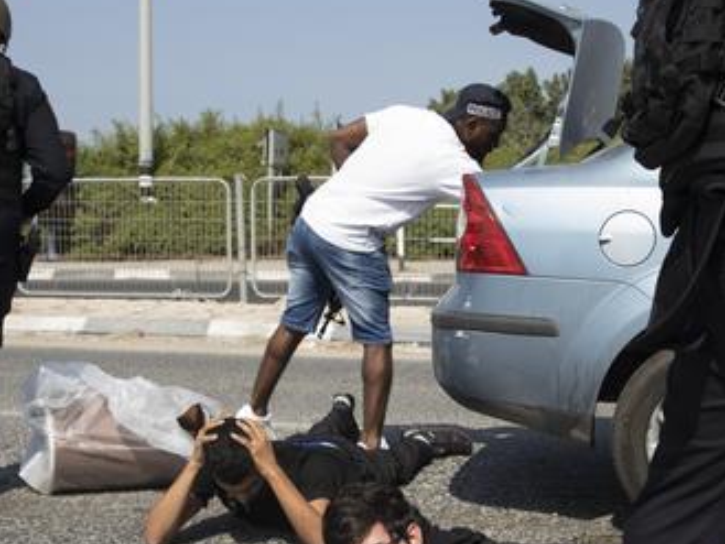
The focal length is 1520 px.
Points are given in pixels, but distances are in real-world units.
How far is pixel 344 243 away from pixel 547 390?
154 centimetres

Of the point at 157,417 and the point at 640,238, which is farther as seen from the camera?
the point at 157,417

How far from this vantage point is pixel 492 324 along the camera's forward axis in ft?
16.8

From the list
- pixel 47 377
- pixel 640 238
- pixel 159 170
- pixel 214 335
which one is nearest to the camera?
pixel 640 238

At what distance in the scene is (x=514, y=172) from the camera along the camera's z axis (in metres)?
5.24

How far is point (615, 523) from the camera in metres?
5.26

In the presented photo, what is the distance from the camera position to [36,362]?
448 inches

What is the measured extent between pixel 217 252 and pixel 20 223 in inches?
379

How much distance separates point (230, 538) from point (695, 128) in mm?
2775

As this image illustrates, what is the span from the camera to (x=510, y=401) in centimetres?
510

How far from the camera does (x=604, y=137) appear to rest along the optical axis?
17.4 ft

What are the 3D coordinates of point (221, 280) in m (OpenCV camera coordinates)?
(-1.38, 0.09, 15.10)

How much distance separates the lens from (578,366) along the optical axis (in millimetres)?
4912

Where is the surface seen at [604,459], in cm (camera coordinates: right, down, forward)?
(104, 81, 645)

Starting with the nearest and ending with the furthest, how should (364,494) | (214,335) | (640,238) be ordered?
1. (364,494)
2. (640,238)
3. (214,335)

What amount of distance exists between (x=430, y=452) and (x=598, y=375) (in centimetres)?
135

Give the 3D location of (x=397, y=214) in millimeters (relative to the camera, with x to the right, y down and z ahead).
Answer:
(146, -235, 6297)

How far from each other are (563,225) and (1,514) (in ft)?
7.46

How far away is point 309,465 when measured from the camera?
500 cm

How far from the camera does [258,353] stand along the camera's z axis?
12223 mm

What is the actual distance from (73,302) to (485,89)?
31.1 feet

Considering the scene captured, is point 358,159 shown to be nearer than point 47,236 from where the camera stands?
Yes
